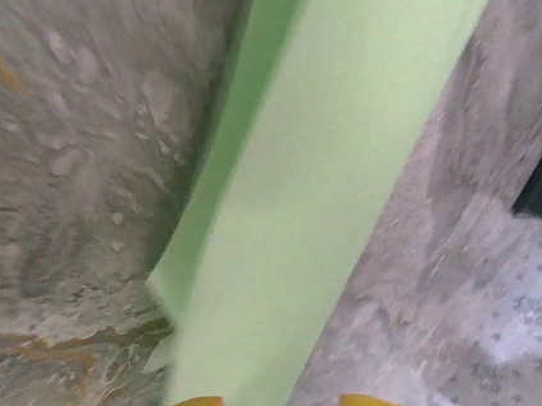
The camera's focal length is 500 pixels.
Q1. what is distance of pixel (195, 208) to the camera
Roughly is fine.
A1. ~117 mm

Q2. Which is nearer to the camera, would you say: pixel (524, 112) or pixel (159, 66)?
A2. pixel (159, 66)

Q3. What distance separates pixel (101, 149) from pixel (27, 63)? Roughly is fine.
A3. ~20 mm

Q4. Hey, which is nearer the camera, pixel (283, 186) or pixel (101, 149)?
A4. pixel (101, 149)

